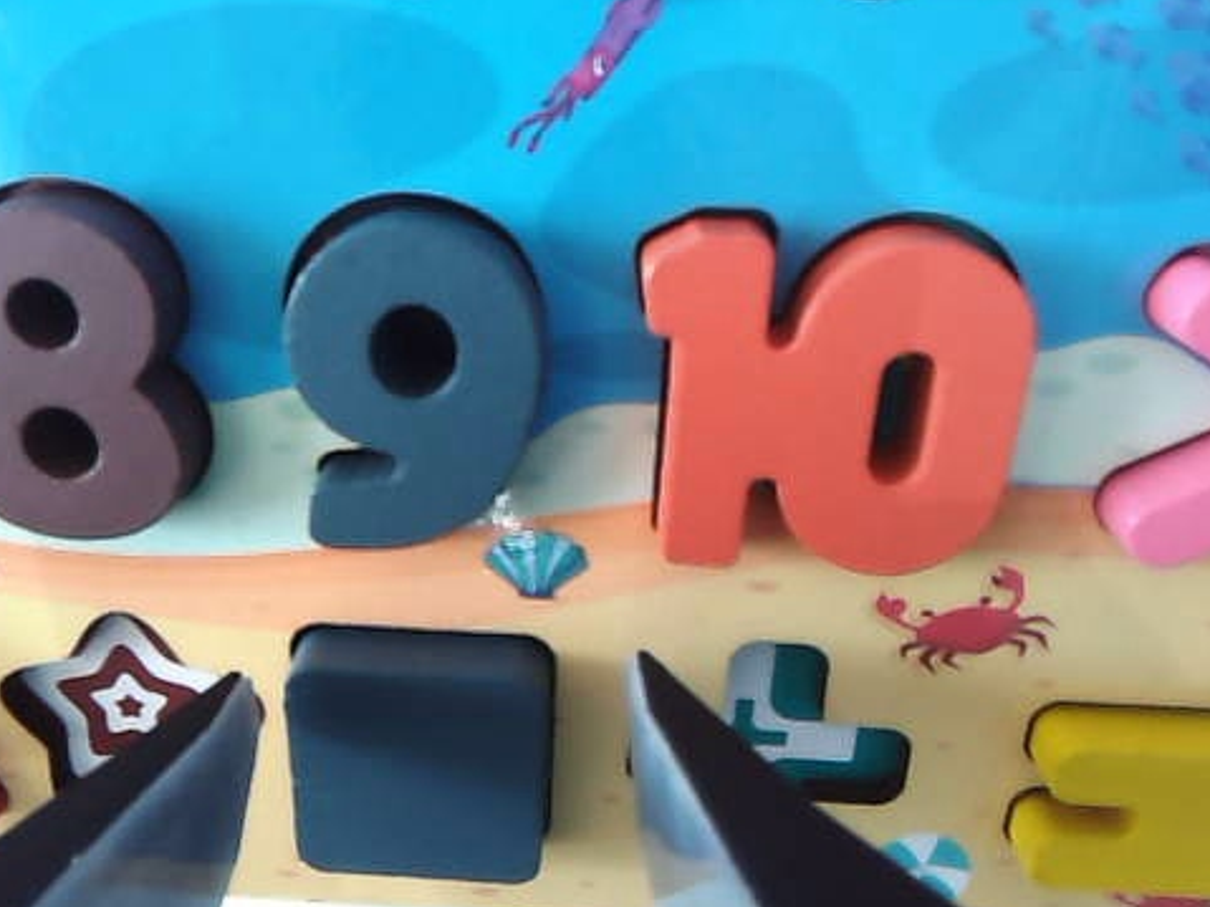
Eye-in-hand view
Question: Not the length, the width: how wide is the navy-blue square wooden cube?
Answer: Something like 0.034 metres.

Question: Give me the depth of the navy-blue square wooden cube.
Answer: Somewhere near 0.148 metres.

